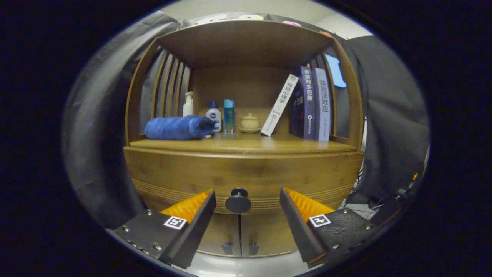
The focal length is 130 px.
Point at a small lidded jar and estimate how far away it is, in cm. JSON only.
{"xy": [249, 122], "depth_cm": 43.3}
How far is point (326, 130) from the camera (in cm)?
30.0
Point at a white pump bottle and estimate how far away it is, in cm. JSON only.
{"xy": [187, 104], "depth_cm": 42.0}
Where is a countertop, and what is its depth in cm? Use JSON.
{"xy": [246, 145], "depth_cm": 23.3}
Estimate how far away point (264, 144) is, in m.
0.25
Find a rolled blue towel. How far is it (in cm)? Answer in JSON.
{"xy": [178, 127], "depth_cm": 24.5}
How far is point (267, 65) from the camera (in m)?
0.48
